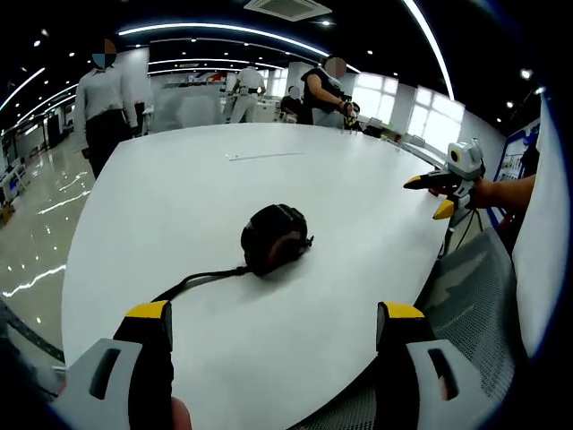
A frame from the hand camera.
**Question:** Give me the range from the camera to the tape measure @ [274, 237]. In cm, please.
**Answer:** That's 21.2 centimetres.

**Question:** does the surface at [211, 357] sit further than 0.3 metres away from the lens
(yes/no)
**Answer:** no

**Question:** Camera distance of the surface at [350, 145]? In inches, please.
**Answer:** Maybe 41.2 inches.

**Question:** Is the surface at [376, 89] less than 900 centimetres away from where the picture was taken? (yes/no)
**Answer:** yes

